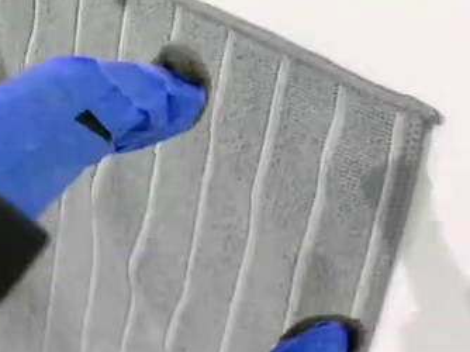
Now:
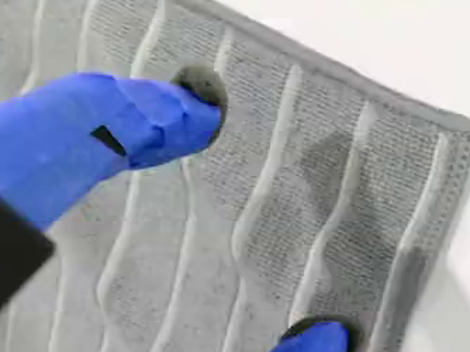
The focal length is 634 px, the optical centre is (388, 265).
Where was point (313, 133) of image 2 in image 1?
[301, 114]
